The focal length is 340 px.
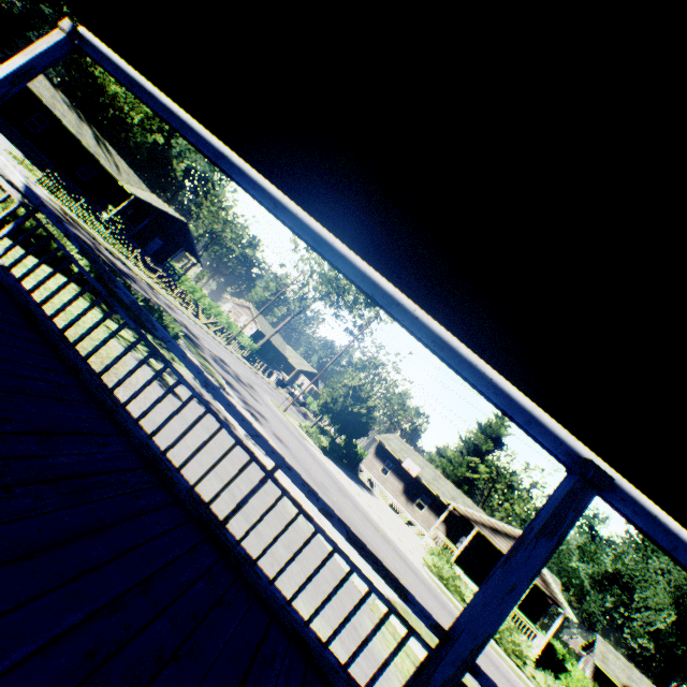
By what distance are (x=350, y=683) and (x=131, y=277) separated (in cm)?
2438

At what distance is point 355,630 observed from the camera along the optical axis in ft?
22.9

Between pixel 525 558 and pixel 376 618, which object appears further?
pixel 376 618

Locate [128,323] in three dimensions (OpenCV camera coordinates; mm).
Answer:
(-2746, -253, 4383)

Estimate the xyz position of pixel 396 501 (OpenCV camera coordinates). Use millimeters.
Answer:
(5607, 16709, 36250)

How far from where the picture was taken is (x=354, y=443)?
36000 mm

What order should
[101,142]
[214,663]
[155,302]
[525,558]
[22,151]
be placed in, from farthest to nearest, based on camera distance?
1. [101,142]
2. [22,151]
3. [155,302]
4. [525,558]
5. [214,663]

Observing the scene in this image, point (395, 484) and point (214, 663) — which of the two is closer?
point (214, 663)

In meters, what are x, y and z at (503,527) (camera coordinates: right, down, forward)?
(13.36, 15.32, 28.59)

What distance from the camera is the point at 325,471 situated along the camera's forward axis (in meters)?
21.0

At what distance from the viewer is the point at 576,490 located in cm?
359

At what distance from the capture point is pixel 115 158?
38875 millimetres

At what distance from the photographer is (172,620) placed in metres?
2.42

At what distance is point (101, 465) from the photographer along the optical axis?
3168 mm

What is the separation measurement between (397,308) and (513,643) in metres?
24.2

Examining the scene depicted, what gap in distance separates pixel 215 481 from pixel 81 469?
4863mm

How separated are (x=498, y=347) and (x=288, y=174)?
3.19 metres

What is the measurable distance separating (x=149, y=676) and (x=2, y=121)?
45.0 m

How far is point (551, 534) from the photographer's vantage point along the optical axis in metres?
3.49

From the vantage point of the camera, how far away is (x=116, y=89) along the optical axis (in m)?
53.2

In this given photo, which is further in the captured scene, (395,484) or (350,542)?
(395,484)

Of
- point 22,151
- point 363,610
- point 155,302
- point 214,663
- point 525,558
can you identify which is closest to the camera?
point 214,663

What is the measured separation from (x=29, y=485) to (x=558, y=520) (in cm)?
461
